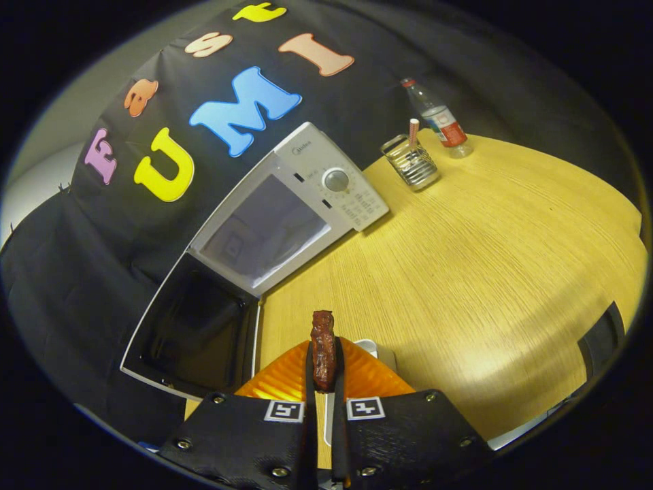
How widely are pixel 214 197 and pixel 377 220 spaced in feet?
2.219

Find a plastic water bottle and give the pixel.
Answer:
(440, 119)

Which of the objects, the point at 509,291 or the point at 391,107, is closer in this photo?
the point at 509,291

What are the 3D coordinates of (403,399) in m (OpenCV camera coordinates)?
(0.030, 0.067, 0.061)

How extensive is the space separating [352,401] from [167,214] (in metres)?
1.043

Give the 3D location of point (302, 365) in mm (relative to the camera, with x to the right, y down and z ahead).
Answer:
(-13, 72, 101)

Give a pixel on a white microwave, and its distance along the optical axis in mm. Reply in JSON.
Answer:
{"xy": [318, 177], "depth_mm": 342}

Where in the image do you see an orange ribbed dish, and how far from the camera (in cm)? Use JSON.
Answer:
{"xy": [291, 378], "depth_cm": 8.8}

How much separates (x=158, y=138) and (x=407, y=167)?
93.7 centimetres

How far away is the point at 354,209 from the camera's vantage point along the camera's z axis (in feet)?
1.266

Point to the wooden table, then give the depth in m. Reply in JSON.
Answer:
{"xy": [495, 258], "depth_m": 0.207}

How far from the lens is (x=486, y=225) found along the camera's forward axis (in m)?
0.243

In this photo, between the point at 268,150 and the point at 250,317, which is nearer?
the point at 250,317

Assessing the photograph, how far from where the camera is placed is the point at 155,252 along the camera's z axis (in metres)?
0.864

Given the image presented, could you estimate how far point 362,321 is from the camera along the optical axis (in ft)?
0.954

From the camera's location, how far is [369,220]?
1.322ft

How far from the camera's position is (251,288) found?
50.6cm

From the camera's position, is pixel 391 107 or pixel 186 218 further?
pixel 186 218

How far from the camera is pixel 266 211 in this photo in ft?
1.301

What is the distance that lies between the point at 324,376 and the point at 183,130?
3.143ft

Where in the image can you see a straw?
[413,133]

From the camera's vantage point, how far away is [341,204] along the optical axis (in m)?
0.377
